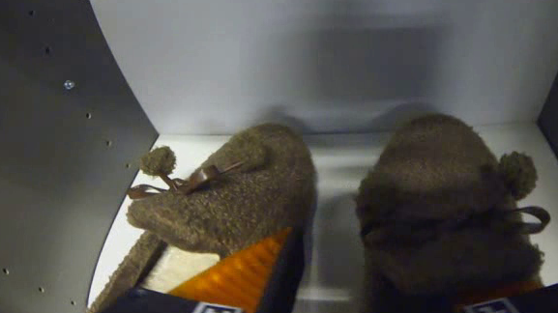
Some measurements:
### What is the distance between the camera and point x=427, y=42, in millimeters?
165 mm

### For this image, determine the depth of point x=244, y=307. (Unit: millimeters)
86 mm

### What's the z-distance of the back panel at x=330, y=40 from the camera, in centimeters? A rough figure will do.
18 cm

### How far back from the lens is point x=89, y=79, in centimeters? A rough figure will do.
21 cm

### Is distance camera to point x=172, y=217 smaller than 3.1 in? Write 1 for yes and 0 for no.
0

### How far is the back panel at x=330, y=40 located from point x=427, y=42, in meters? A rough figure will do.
0.06 m

